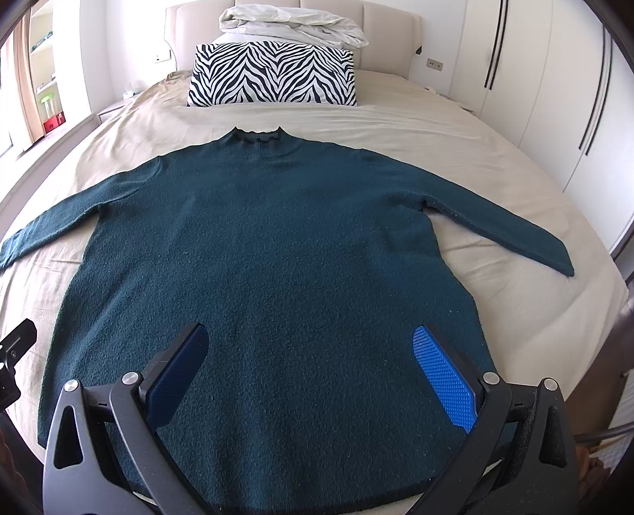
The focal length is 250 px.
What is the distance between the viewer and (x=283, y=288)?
249mm

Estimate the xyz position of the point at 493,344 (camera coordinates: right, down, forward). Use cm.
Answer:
(21.4, 10.5, 23.5)

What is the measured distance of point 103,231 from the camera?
0.262 metres

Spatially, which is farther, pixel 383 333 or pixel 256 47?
pixel 256 47

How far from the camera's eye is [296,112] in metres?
0.623

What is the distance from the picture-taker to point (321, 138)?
50.9 centimetres

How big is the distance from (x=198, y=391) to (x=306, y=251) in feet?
0.609

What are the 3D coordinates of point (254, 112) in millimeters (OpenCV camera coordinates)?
(-179, -418, 618)

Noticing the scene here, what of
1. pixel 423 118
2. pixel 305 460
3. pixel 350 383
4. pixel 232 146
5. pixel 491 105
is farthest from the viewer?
pixel 491 105

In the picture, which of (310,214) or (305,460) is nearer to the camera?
(305,460)

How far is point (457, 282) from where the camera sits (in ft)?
0.820

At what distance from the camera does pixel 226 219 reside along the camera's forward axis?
304 mm

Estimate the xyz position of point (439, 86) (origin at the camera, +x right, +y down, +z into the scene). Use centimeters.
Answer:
(113.5, -158.0, 171.9)

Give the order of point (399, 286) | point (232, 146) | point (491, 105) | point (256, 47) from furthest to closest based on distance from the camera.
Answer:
point (491, 105) → point (256, 47) → point (232, 146) → point (399, 286)

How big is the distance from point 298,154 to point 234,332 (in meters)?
0.333

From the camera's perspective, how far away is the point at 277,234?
0.974ft

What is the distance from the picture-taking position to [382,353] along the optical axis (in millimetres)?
205

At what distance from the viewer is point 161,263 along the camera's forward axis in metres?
0.239

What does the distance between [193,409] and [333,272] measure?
19.3 centimetres

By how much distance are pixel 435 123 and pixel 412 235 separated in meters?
0.644

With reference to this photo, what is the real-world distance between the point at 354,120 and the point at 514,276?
1.796 ft

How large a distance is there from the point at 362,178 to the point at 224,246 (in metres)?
0.250

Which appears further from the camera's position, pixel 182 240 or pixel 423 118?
pixel 423 118
